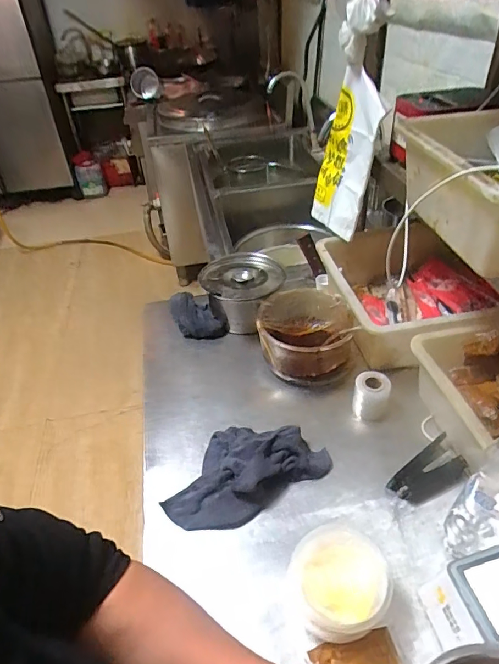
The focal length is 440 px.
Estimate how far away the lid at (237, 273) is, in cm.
90.1
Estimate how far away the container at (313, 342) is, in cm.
81.2
